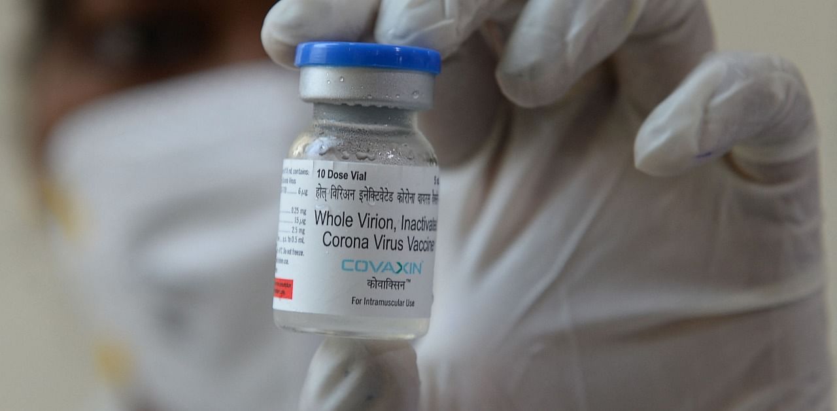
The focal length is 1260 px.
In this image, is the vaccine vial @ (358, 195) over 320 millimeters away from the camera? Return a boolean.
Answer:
False
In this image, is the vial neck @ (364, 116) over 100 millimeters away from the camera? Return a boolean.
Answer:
True
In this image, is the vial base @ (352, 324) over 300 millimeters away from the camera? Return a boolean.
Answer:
False
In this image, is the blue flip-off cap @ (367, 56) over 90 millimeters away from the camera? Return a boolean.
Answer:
True
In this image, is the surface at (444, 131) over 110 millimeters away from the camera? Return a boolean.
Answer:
True
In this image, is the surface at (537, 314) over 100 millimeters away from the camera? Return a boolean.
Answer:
True
